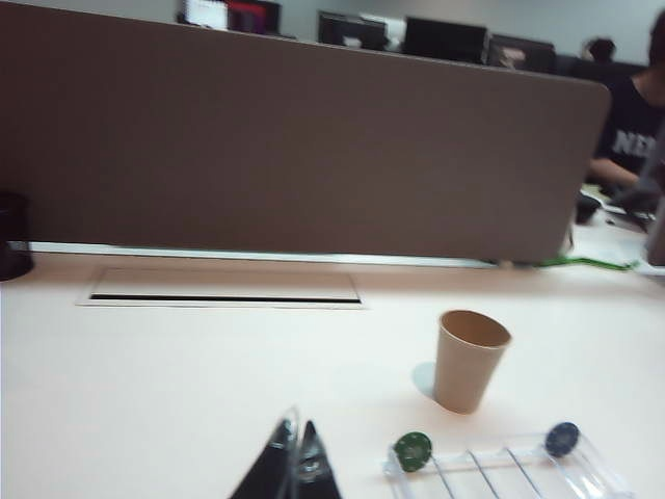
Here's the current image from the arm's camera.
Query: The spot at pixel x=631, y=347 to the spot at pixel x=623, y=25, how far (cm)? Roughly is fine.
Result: Straight line: 459 cm.
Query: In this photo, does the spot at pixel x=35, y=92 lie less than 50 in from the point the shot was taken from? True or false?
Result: true
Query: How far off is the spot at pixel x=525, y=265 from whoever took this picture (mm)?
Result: Approximately 928 mm.
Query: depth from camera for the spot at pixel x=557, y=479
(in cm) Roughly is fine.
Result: It's about 44 cm away.
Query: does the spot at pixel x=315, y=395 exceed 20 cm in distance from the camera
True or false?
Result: true
